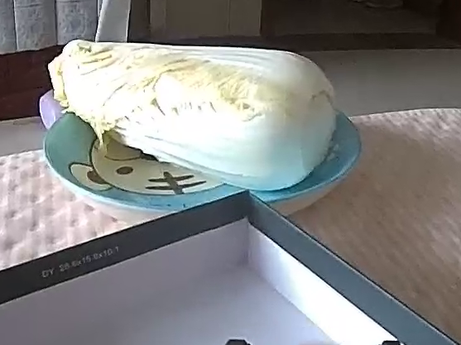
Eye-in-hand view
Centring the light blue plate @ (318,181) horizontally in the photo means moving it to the left.
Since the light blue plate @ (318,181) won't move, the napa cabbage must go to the right in the image to meet it.
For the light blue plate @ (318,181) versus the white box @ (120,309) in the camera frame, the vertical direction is up.
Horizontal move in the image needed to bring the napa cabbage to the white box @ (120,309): left.
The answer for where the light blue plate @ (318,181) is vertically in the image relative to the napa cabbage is down.
